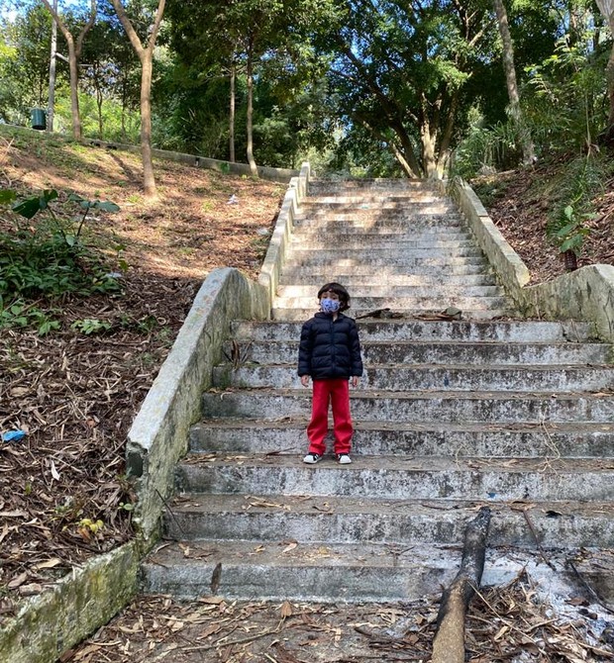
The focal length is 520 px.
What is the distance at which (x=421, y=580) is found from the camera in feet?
8.63

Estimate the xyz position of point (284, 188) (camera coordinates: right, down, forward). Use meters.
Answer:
(-0.55, -3.51, 12.74)

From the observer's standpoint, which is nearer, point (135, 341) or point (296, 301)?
point (135, 341)

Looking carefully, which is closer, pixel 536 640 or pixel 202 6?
pixel 536 640

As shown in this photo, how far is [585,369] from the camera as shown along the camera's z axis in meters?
4.10

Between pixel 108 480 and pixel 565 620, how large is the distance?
94.4 inches

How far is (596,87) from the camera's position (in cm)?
745

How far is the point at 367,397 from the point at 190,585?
5.95ft

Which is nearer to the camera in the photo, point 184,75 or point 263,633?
point 263,633

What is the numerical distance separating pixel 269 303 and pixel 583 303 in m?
3.31

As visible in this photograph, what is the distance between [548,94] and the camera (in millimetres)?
8391

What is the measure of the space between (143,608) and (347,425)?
1583mm

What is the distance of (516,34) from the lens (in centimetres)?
1586

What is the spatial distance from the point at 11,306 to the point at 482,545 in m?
3.85

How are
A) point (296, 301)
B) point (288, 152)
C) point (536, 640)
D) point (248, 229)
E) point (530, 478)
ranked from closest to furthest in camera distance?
point (536, 640)
point (530, 478)
point (296, 301)
point (248, 229)
point (288, 152)

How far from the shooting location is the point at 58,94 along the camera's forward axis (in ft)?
74.4

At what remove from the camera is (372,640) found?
91.0 inches

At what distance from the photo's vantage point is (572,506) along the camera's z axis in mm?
3041

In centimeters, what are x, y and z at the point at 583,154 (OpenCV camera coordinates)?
(424, -271, 795)

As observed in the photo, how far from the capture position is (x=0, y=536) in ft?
7.80

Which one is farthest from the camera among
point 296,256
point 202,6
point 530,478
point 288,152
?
point 288,152

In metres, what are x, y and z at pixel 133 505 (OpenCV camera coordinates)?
(-0.95, 0.95, 2.83)

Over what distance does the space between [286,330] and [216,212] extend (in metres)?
6.08
